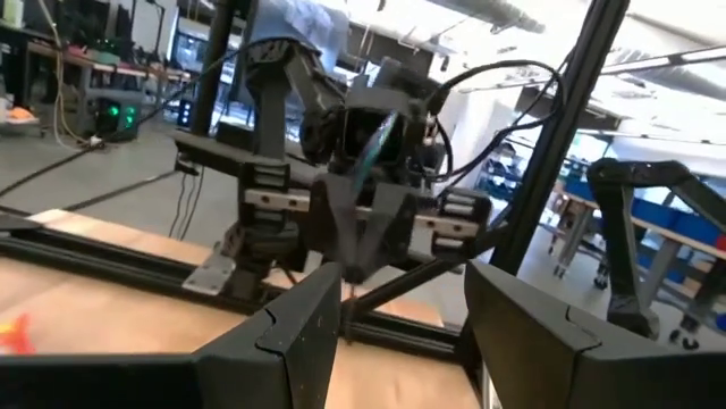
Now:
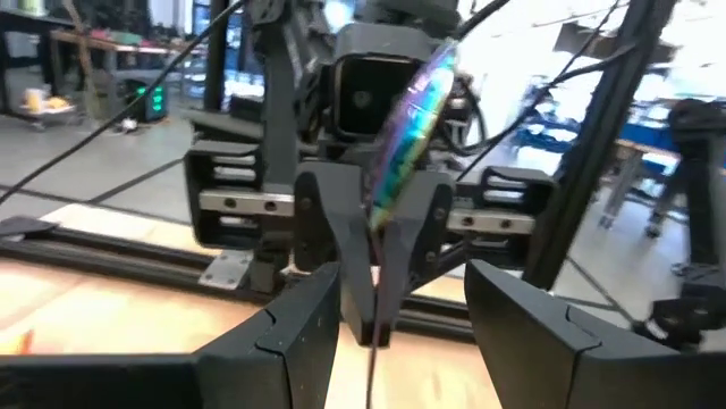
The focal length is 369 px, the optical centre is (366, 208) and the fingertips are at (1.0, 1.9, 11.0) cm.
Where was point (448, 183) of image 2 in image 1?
[414, 193]
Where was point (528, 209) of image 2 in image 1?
[474, 218]
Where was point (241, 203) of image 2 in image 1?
[272, 200]
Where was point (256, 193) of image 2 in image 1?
[283, 194]
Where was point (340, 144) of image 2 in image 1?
[344, 165]
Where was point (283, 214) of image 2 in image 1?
[301, 209]
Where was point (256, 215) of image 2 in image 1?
[282, 210]
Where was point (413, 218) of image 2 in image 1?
[389, 216]
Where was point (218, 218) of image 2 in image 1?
[253, 212]
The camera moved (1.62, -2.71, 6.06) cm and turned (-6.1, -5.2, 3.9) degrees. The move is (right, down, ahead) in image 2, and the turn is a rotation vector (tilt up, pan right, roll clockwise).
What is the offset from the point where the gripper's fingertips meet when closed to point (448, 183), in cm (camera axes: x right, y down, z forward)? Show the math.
In image 1: (414, 193)
Lens distortion: small
With the camera's turn undone = (414, 193) rotated by (6.1, 5.2, -3.9) degrees = (447, 148)
Shift in y = 148 − 183 = -35 px
Pixels from centre = 148 − 208 = -60 px
Depth = (focal length × move down − pixels from centre × move ahead) ÷ shift = (369 × (-2.71) − (-60) × 6.06) ÷ (-35) = (-999.99 − (-363.6)) ÷ (-35) = -636.39 ÷ (-35) = 18.2 cm
Right of the camera = (x − centre x) × depth ÷ focal length = (448 − 366) × 18.2 ÷ 369 = 4.0 cm
Down from the camera = (y − centre y) × depth ÷ focal length = (183 − 208) × 18.2 ÷ 369 = -1.2 cm
From the fingertips = (right, down, depth) − fingertips = (4.0, -1.2, 18.2) − (1.0, 1.9, 11.0) = (3.0, -3.1, 7.2) cm
Would the fingertips close on that exact spot? no
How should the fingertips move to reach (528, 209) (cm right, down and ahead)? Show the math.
In image 1: (474, 218)
Lens distortion: small
With the camera's turn undone = (474, 218) rotated by (6.1, 5.2, -3.9) degrees = (511, 170)
Shift in y = 170 − 209 = -39 px
Pixels from centre = 170 − 208 = -38 px
Depth = (focal length × move down − pixels from centre × move ahead) ÷ shift = (369 × (-2.71) − (-38) × 6.06) ÷ (-39) = (-999.99 − (-230.28)) ÷ (-39) = -769.71 ÷ (-39) = 19.7 cm
Right of the camera = (x − centre x) × depth ÷ focal length = (528 − 366) × 19.7 ÷ 369 = 8.6 cm
Down from the camera = (y − centre y) × depth ÷ focal length = (209 − 208) × 19.7 ÷ 369 = 0.1 cm
From the fingertips = (right, down, depth) − fingertips = (8.6, 0.1, 19.7) − (1.0, 1.9, 11.0) = (7.6, -1.8, 8.7) cm
Would the fingertips close on that exact spot? no
